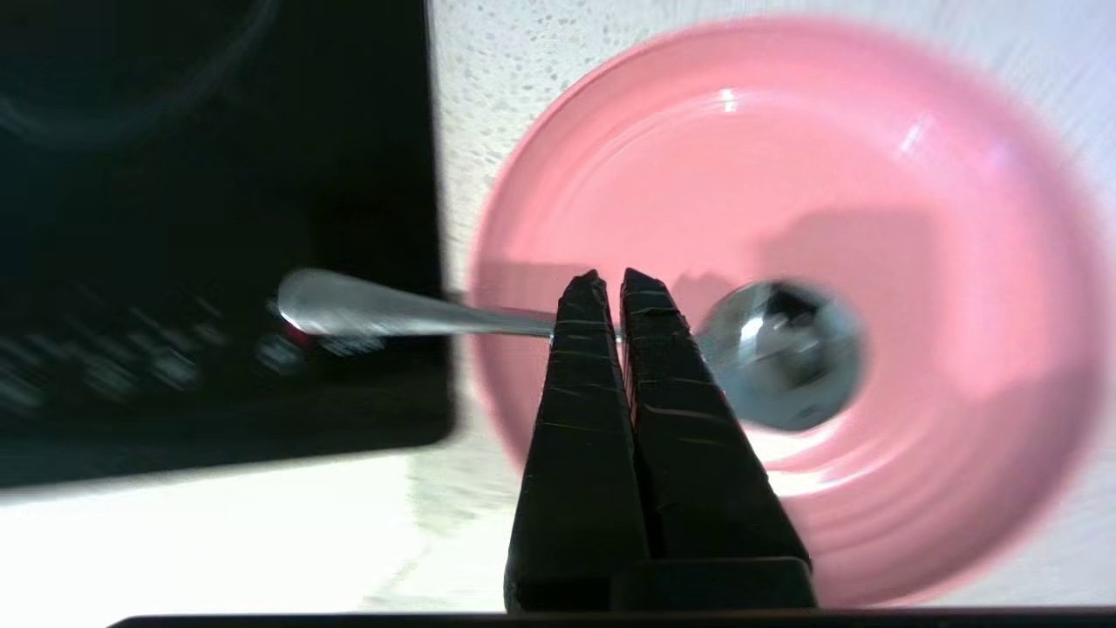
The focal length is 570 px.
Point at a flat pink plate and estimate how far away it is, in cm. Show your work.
Pixel: (915, 174)
Endpoints: (589, 73), (1065, 477)
Size in pixels = sqrt((1065 - 589)^2 + (477 - 73)^2) = 624 px
True size: about 21.0 cm
Depth = focal length * true size / size in pixels = 570 * 21.0 / 624 = 19.2 cm
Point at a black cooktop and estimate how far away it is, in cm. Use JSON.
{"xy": [209, 217], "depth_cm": 24.3}
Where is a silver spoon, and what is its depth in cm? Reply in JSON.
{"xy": [780, 354], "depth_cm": 20.2}
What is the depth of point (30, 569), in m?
0.233
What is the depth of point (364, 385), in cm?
22.2
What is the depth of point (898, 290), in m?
0.201
